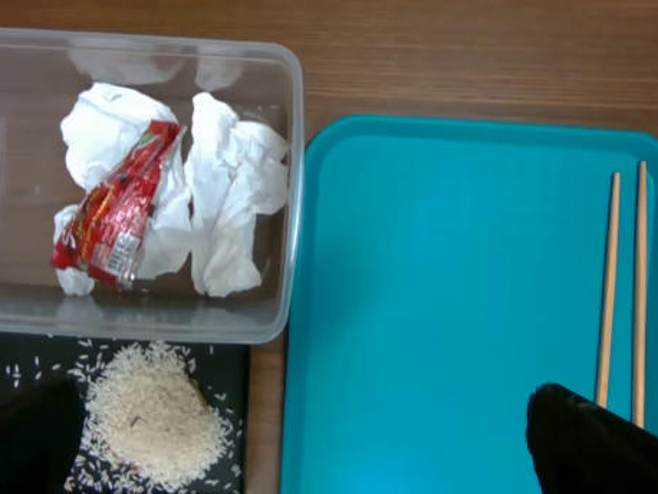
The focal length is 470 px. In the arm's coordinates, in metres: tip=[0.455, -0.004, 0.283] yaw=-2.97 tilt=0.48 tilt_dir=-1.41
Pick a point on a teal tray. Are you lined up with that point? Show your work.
Teal tray: pixel (444, 313)
Where the gripper would land: (303, 285)
Gap right in the picture ≈ 0.115 m
Gap up in the picture ≈ -0.023 m
Picture right, in the arm's axes = (cos(yaw), sin(yaw)) = (cos(-2.97), sin(-2.97)) = (-0.985, -0.171)
Picture up, in the arm's axes = (-sin(yaw), cos(yaw)) = (0.171, -0.985)
Move = gap right * picture right + gap up * picture up = 0.115 * (-0.985, -0.171) + (-0.023) * (0.171, -0.985) = (-0.117, 0.003) m
Target = tip + move = (0.455, -0.004) + (-0.117, 0.003) = (0.338, -0.001) m
Length of the move = sqrt((-0.117)^2 + 0.003^2) = 0.117 m
Lined up (within 0.02 m)? 0.117 >= 0.02, so no
